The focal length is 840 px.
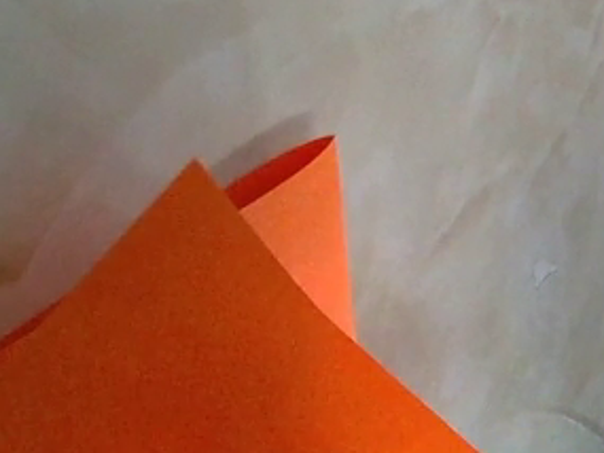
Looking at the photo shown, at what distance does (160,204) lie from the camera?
0.08 m

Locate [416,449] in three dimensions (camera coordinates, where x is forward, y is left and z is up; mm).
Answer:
(109, -15, -29)

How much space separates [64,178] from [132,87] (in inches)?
0.42

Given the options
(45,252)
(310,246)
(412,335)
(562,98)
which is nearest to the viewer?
(45,252)

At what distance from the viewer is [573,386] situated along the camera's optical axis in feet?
0.74

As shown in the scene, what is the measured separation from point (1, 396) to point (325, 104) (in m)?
0.05

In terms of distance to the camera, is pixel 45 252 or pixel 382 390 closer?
pixel 45 252

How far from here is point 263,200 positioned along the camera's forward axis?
0.09 m

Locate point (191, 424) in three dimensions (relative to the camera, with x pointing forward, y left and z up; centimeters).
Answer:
(8.6, 1.1, -2.0)

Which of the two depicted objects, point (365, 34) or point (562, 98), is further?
point (562, 98)

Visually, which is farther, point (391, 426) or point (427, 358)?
point (427, 358)

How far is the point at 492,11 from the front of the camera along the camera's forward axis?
0.444 ft

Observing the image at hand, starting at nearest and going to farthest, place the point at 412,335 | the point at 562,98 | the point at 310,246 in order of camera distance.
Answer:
the point at 310,246 < the point at 412,335 < the point at 562,98

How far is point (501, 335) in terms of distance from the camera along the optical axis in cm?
17.2

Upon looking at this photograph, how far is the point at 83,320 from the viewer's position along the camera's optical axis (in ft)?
0.24

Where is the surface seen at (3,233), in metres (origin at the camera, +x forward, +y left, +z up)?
(0.069, 0.025, -0.001)

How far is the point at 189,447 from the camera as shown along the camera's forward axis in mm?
87

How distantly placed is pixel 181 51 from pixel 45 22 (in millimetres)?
16

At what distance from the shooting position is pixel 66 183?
0.241 feet

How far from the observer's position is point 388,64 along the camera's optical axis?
0.369ft

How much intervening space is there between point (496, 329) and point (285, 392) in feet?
0.29

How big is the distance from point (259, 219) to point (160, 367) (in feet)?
0.07
